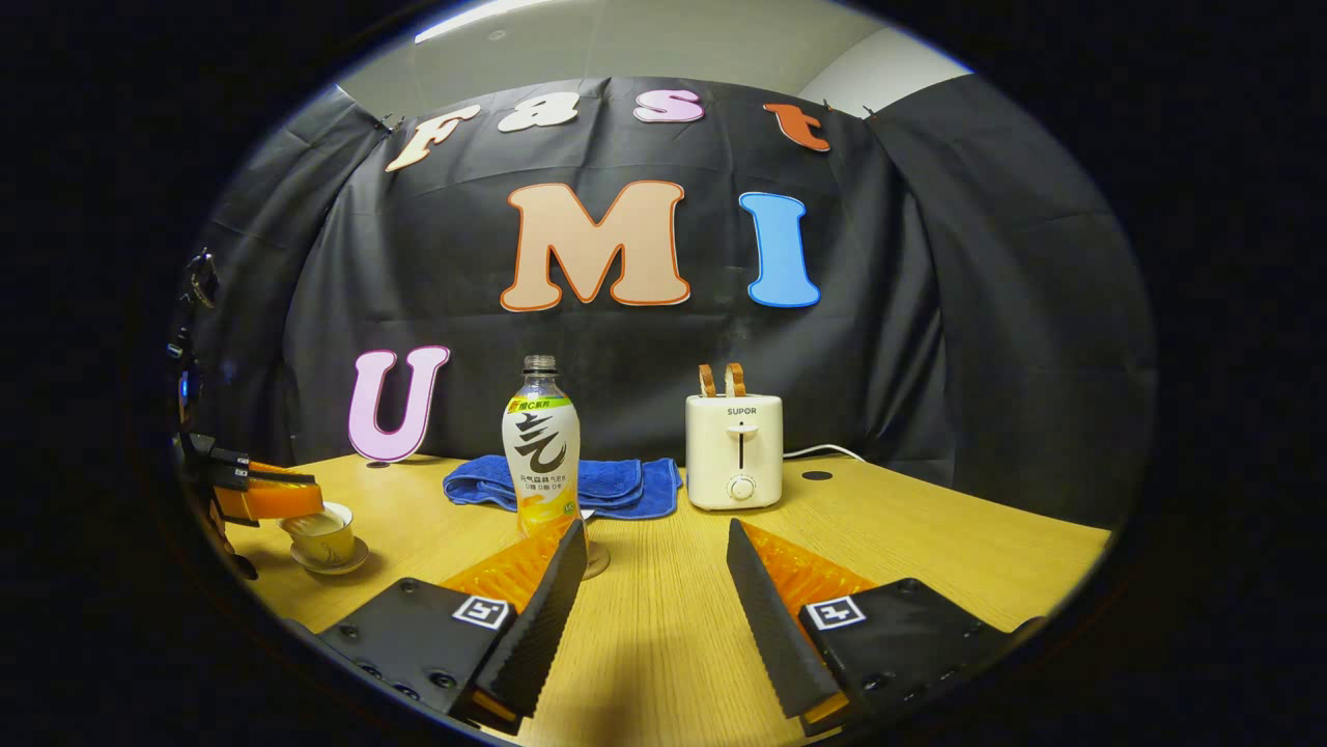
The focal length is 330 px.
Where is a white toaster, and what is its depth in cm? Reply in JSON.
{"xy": [734, 423], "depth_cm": 37.5}
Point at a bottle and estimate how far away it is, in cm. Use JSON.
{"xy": [541, 423], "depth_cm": 21.8}
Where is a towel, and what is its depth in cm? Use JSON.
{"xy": [624, 489], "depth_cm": 41.1}
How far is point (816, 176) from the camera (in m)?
0.595
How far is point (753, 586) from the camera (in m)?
0.096
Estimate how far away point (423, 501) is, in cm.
35.2
